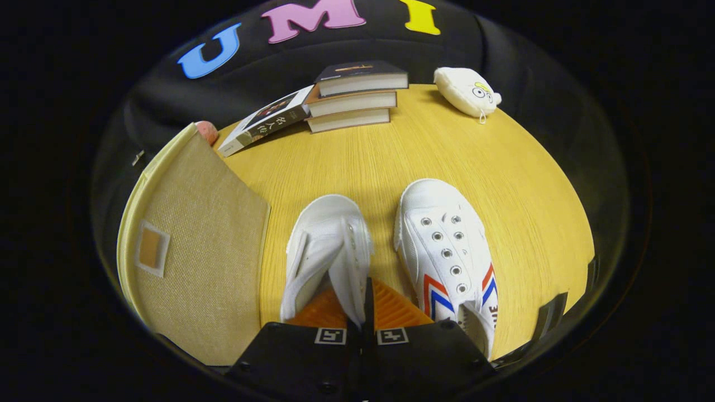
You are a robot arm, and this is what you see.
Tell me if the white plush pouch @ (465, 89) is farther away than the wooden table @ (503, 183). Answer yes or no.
Yes
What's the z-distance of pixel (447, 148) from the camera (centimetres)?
26.8 centimetres
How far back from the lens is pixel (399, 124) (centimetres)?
32.0 centimetres
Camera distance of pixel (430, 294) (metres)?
0.123 metres
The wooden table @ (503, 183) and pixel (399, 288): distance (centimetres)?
22.7 centimetres
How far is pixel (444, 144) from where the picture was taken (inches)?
10.8 inches
